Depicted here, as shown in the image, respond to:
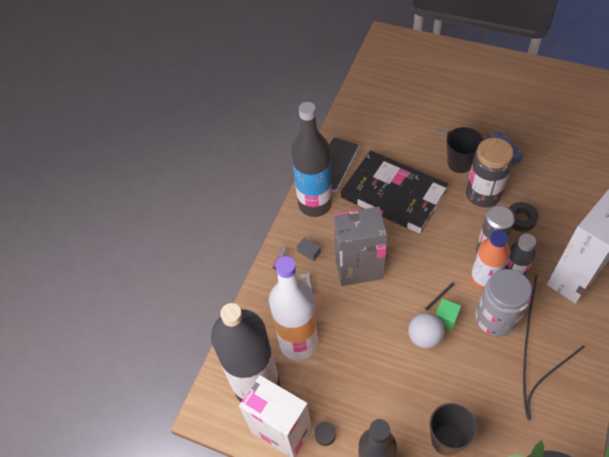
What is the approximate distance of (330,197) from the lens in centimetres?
140.0

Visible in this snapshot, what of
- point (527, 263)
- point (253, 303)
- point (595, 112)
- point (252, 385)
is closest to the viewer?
point (252, 385)

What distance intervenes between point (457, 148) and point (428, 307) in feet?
1.316

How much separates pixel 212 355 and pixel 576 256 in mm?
702

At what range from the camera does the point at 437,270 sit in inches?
52.33

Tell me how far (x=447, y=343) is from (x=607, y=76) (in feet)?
2.728

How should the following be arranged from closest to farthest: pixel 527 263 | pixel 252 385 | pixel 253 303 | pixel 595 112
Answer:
pixel 252 385 < pixel 527 263 < pixel 253 303 < pixel 595 112

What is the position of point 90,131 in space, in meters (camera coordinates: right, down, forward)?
(-0.831, -0.376, 2.519)

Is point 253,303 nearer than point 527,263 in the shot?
No

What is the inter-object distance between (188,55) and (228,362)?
1979 mm

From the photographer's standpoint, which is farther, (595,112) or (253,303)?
(595,112)

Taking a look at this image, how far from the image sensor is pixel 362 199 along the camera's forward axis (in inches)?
55.38

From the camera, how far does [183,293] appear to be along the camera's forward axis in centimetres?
210.6

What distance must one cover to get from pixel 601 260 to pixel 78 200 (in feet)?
5.922

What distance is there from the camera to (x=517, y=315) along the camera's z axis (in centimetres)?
116.3

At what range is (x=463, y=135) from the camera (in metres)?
1.443

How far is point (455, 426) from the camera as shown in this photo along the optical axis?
114.1cm

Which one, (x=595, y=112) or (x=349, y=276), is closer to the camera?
(x=349, y=276)

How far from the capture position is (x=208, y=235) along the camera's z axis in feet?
7.288

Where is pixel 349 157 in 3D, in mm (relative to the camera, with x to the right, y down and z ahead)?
(102, -164, 1493)

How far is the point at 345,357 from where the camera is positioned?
1239mm

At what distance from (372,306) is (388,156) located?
1.263 ft

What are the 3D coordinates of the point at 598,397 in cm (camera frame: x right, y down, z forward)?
(52.9, 30.3, 116.8)
